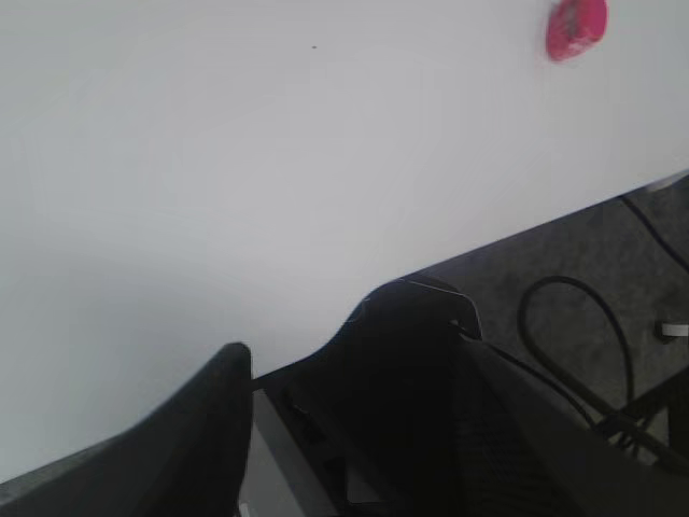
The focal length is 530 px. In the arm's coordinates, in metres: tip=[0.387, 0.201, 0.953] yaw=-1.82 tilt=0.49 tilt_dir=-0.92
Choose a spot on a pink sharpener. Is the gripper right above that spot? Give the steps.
Pink sharpener: at (576, 26)
Going straight down, the gripper lands at: (245, 297)
Error right in the image ~ 0.198 m
Error up in the image ~ 0.168 m
Image right, in the arm's axes = (cos(yaw), sin(yaw)) = (cos(-1.82), sin(-1.82)) = (-0.247, -0.969)
Image up, in the arm's axes = (-sin(yaw), cos(yaw)) = (0.969, -0.247)
Move = error right * image right + error up * image up = 0.198 * (-0.247, -0.969) + 0.168 * (0.969, -0.247) = (0.114, -0.233) m
New position = tip + move = (0.387, 0.201) + (0.114, -0.233) = (0.501, -0.032) m
Distance to move = sqrt(0.114**2 + (-0.233)**2) = 0.259 m
Lined up (within 0.02 m)? 0.259 >= 0.02, so no
